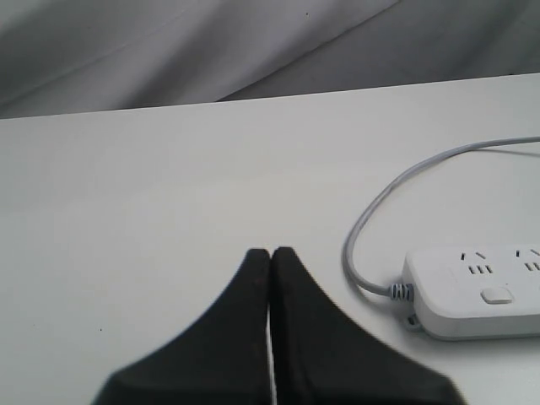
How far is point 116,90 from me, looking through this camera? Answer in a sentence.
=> Point 116,90 sits about 0.897 m away.
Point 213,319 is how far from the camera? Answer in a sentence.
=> It's about 0.079 m away.
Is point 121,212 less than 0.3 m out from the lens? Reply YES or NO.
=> NO
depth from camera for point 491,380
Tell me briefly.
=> 0.269 m or so.
